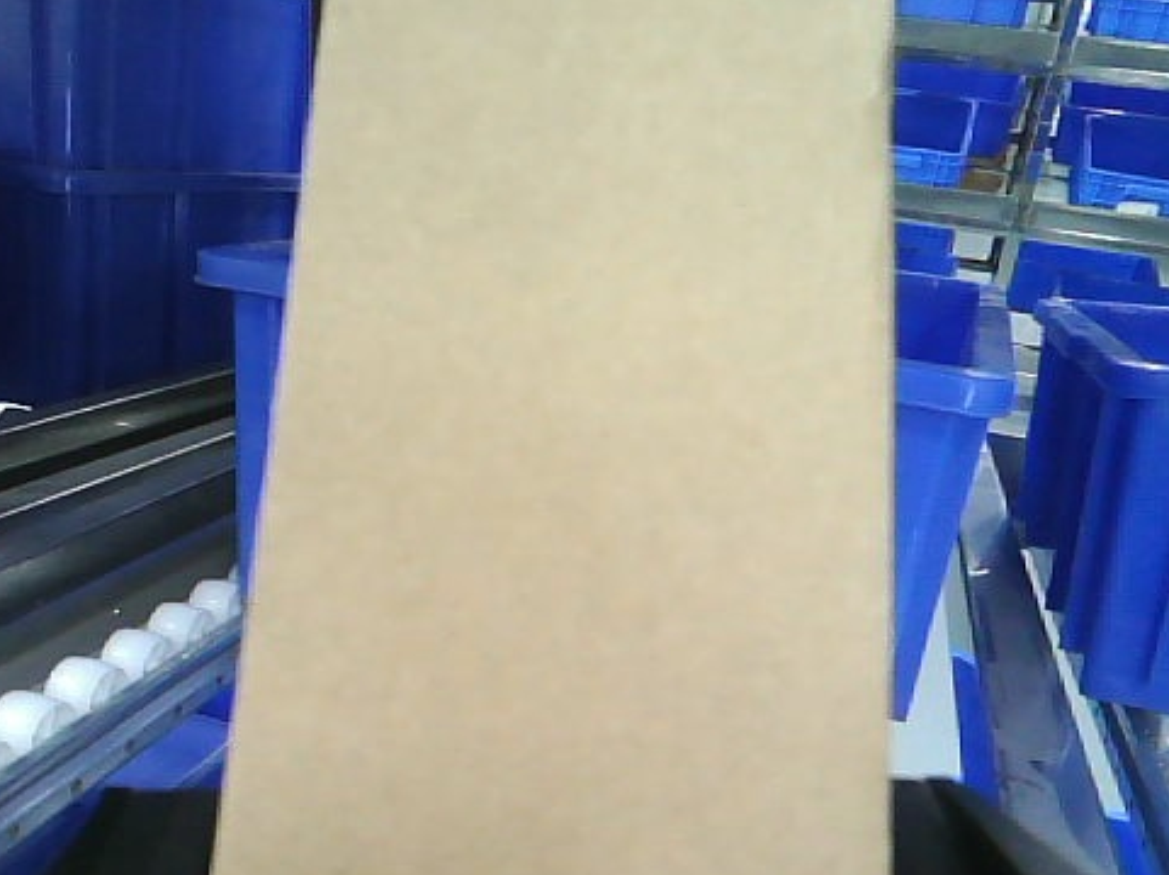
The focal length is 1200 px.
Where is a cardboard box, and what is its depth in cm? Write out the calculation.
Location: (562, 480)
Opposite edges: (256, 572), (890, 574)
Apparent size = sqrt((890 - 256)**2 + (574 - 572)**2) = 634 px
Real size ~ 4.5 cm
Distance = focal length * real size / apparent size = 1200 * 4.5 / 634 = 8.5 cm
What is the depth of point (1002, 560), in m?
0.72
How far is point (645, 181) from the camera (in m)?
0.09
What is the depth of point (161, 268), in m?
0.91
